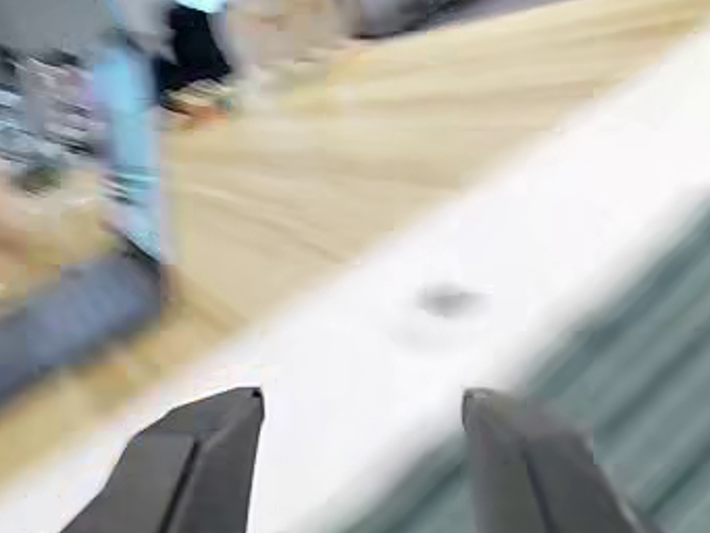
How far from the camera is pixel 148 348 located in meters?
0.46

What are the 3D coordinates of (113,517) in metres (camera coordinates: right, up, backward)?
(-0.025, -0.026, -0.062)

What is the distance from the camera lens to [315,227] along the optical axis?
548mm

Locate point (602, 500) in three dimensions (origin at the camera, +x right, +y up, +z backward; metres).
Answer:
(0.026, -0.025, -0.065)

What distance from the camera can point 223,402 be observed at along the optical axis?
0.09 m

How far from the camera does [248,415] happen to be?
0.09 meters

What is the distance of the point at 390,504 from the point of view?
24.2 centimetres

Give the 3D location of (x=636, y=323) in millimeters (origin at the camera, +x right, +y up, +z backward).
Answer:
(124, -26, -281)

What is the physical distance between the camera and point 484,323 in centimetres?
32.2

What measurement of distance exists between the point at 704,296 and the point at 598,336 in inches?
1.85

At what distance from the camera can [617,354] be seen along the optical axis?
26.9cm

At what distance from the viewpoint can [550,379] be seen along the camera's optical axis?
0.27 meters

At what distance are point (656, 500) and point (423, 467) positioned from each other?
87 mm

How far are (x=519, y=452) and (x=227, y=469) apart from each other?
1.40 inches

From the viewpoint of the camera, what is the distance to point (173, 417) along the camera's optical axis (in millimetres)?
81
